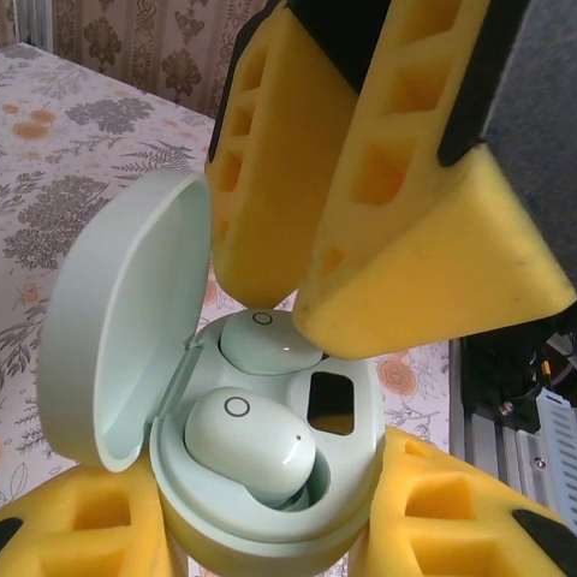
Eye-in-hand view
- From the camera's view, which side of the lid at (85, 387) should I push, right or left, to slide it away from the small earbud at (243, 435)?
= right
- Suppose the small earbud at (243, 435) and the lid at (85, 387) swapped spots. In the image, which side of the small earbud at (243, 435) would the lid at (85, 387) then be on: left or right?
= right
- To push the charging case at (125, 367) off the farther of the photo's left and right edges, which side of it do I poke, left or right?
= left
